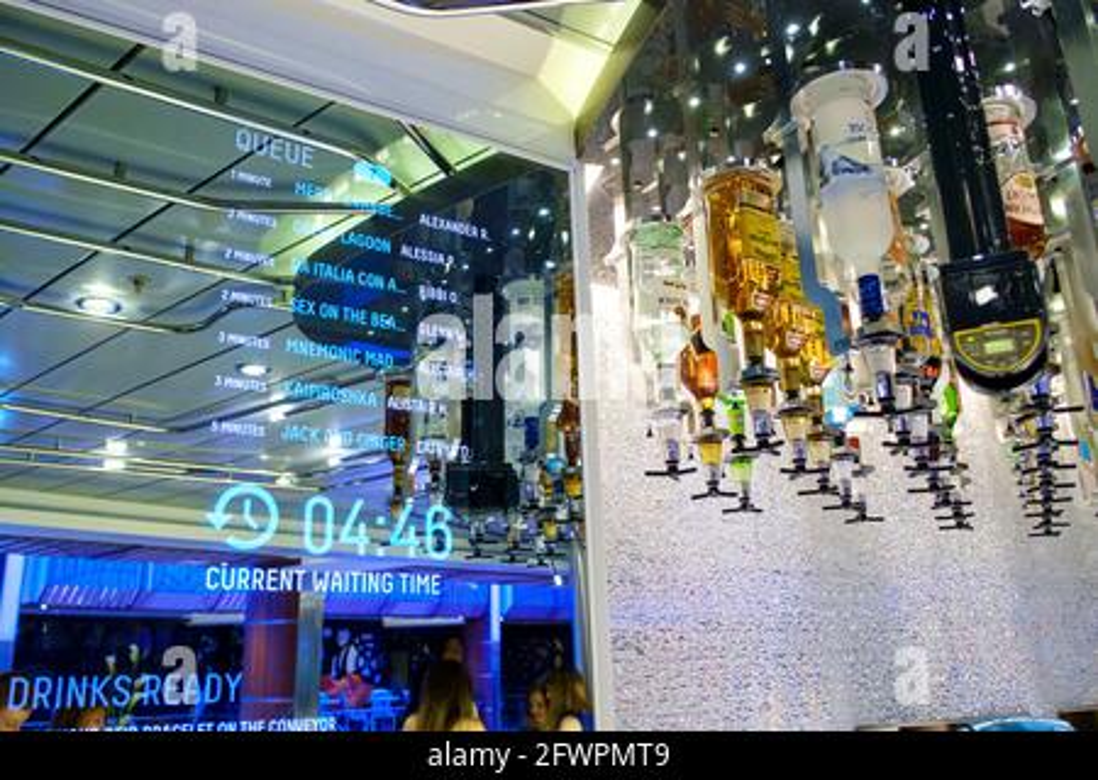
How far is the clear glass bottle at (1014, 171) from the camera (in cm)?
157.2
